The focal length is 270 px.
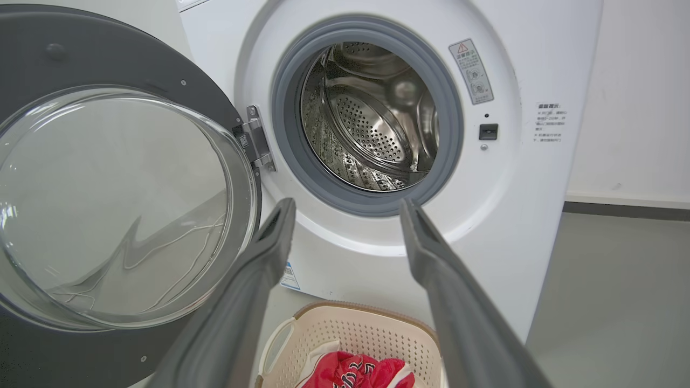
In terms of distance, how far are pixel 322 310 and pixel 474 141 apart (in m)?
0.442

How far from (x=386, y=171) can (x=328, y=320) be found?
448mm

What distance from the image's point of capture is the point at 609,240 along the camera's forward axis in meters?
0.755

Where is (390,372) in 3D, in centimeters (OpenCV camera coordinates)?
(9.2, 34.0, 49.8)

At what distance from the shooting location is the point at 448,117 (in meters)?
0.370

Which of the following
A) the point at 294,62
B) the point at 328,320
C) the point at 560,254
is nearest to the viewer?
the point at 294,62

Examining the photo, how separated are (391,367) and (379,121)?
62.8 centimetres

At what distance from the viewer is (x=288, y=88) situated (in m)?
0.471

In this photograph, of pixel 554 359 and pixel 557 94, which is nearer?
pixel 557 94

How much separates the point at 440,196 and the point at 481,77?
187 mm

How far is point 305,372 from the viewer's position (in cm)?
54.1

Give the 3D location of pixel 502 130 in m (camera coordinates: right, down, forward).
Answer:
(0.213, -0.082, 0.351)

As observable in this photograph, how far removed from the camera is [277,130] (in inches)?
20.67

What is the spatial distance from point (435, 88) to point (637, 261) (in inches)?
31.81

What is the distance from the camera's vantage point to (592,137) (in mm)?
760

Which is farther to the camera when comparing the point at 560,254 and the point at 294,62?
the point at 560,254

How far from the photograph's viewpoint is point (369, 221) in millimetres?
533

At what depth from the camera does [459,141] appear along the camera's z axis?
0.385 metres

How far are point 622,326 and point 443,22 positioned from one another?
29.01 inches

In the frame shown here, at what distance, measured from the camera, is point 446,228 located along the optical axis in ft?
1.509

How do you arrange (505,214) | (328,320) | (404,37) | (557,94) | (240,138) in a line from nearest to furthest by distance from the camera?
1. (557,94)
2. (404,37)
3. (505,214)
4. (240,138)
5. (328,320)

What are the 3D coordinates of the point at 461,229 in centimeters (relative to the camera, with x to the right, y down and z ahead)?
(19.8, 6.1, 44.0)

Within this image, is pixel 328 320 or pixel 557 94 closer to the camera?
pixel 557 94
